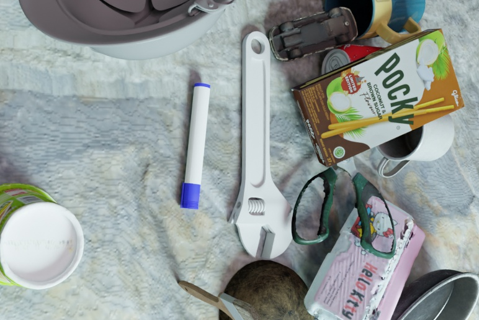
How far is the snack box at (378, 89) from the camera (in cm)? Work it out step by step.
Edge pixels: (307, 130), (452, 65)
True span ≈ 19.4 cm
Span in pixels = √((452 - 307)² + (130 - 65)²) = 159 px
Focal length ≈ 570 px
Distance = focal length × true span / span in pixels = 570 × 19.4 / 159 = 69.5 cm
